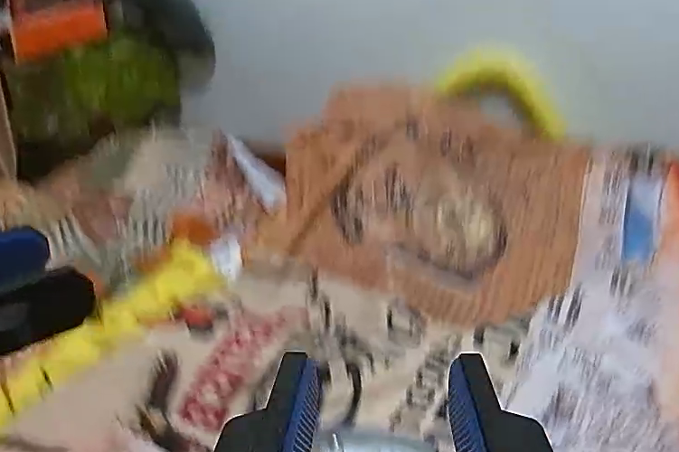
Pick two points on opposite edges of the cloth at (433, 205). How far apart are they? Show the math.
Actual size ≈ 38.4 cm
Endpoints: (287, 152), (573, 256)
Size in the image = √((573 − 287)² + (256 − 152)²) = 304 px
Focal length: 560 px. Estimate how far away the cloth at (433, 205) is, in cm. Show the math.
Distance from the camera = focal length × actual size ÷ size in the image = 560 × 38.4 ÷ 304 = 70.7 cm
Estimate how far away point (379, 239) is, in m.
0.628
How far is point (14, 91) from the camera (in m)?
1.454
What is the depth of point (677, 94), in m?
1.231
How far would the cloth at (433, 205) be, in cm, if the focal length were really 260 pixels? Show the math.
Distance from the camera = focal length × actual size ÷ size in the image = 260 × 38.4 ÷ 304 = 32.8 cm
